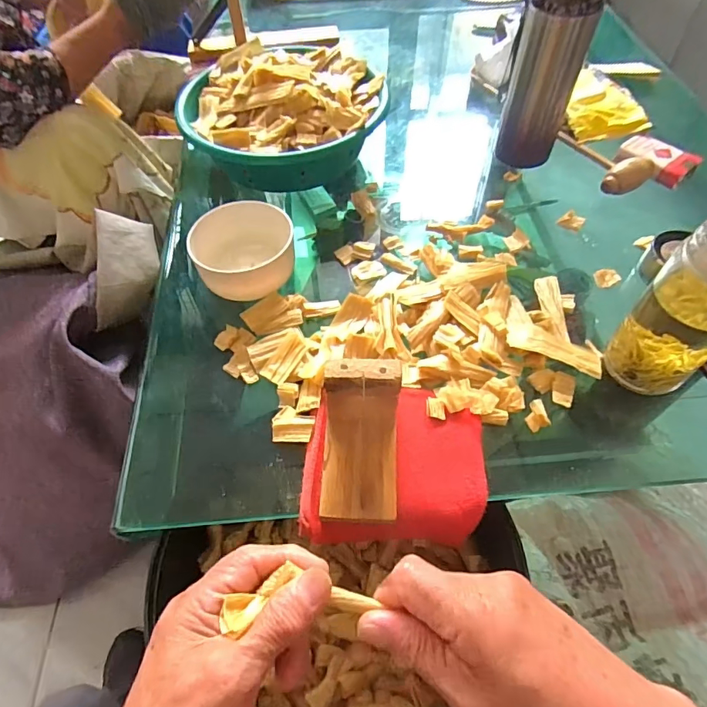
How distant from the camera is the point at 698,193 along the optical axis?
2.334 feet

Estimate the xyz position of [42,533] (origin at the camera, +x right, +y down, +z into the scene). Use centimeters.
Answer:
(-45.7, 26.6, 66.1)

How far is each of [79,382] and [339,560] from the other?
37.1 cm

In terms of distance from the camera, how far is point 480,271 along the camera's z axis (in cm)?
50.0

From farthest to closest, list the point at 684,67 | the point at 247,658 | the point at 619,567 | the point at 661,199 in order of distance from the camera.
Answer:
the point at 684,67
the point at 661,199
the point at 619,567
the point at 247,658

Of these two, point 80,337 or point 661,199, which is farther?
point 661,199

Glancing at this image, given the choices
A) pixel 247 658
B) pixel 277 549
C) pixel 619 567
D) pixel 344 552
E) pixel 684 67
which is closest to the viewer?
pixel 247 658

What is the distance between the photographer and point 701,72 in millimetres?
1036

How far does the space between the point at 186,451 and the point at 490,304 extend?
354 millimetres

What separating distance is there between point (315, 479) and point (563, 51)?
1.731ft

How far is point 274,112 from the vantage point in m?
0.56

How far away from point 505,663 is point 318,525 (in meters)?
0.19

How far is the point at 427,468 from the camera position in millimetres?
394

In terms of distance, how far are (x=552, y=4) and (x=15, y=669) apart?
1092 mm

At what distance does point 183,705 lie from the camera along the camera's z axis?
20.0 centimetres

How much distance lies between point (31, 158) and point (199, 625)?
66.8 centimetres

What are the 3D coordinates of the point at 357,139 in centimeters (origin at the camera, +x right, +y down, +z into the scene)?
(0.4, -25.4, 55.8)

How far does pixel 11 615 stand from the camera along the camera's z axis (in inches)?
27.47

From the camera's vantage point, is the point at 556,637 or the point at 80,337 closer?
the point at 556,637

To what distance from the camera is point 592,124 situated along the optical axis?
2.053 feet

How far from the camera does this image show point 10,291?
2.111ft

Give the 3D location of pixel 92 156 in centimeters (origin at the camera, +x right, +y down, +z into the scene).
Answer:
(-35.4, -26.6, 62.5)

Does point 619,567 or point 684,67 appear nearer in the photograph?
point 619,567
